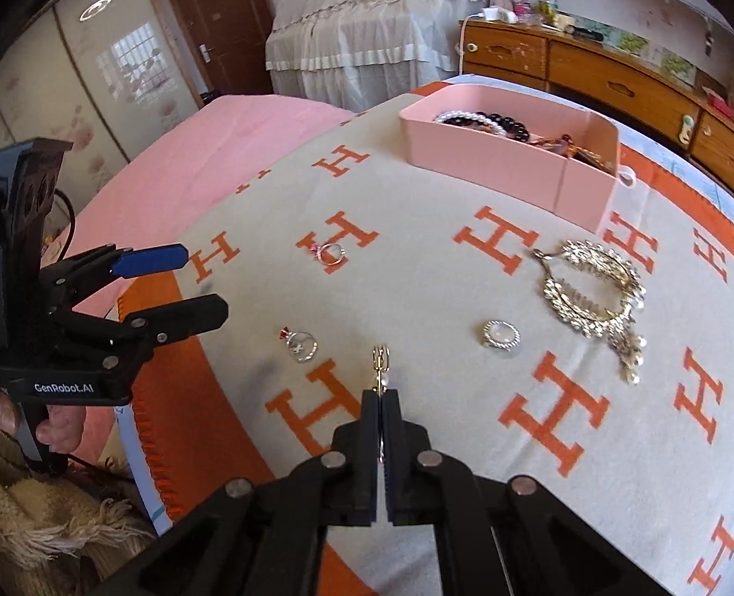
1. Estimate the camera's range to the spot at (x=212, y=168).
Maybe 689 mm.
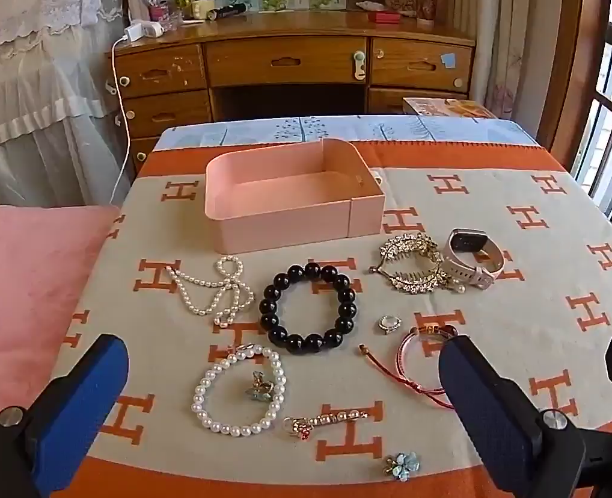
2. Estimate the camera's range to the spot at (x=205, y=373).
Maybe 267 mm.
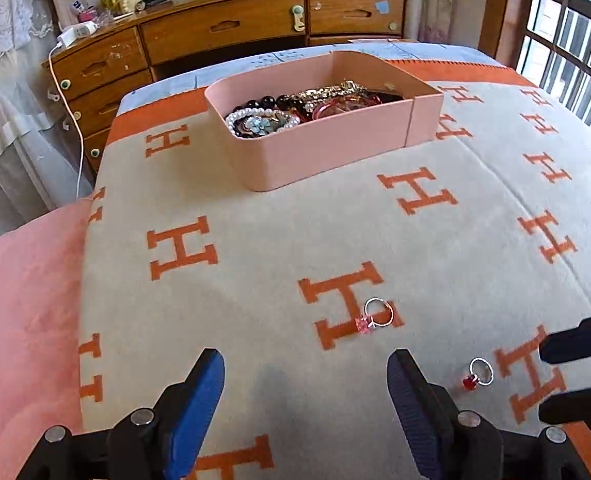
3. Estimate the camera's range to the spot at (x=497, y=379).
Maybe 133 mm.
